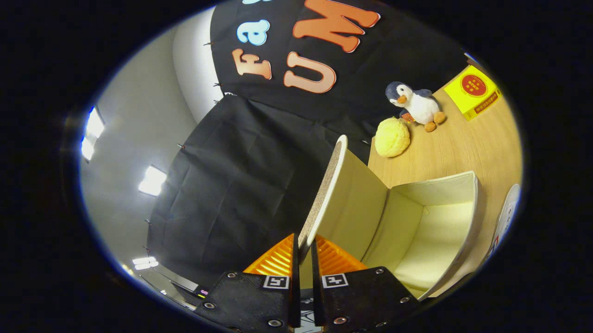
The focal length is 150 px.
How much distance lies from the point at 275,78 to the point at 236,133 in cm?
54.0

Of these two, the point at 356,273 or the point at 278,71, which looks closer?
the point at 356,273

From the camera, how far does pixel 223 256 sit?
0.704 meters

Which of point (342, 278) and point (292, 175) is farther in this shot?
point (292, 175)

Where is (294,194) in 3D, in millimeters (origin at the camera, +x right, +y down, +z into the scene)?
(-45, 160, 951)

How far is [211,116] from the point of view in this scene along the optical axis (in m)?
1.047

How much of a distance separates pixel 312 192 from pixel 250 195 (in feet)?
1.310

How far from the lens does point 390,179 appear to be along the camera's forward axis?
1.757ft

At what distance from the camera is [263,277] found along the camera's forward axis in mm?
60

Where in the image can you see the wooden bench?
(463, 147)

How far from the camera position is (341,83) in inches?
26.33

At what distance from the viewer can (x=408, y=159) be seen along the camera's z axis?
45.9 centimetres

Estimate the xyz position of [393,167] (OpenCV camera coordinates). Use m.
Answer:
(0.376, -0.025, 0.543)

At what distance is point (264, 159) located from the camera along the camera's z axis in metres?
1.001

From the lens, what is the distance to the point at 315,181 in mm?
1022

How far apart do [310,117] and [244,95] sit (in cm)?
62.9

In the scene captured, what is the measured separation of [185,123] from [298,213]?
2.718m

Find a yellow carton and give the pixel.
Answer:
[472, 92]

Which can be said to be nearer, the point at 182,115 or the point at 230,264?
the point at 230,264
